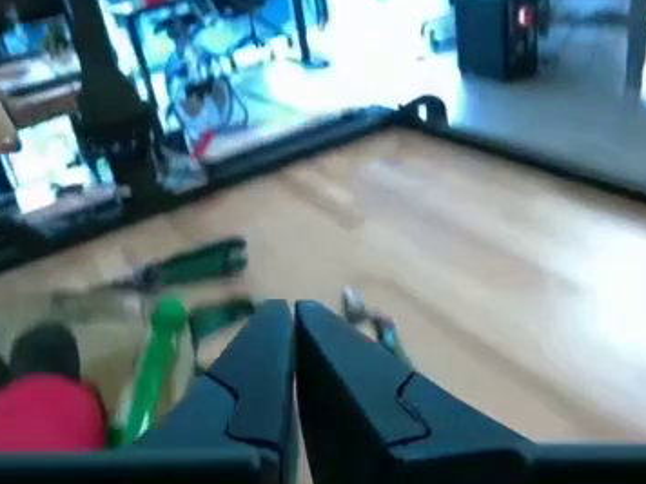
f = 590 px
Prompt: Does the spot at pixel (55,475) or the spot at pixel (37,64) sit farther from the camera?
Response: spot at pixel (37,64)

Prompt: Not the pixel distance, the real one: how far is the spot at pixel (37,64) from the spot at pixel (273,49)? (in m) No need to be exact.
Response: 3.1

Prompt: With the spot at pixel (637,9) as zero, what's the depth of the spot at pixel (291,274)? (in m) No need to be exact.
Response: -2.6

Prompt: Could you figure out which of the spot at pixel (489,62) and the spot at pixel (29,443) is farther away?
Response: spot at pixel (489,62)

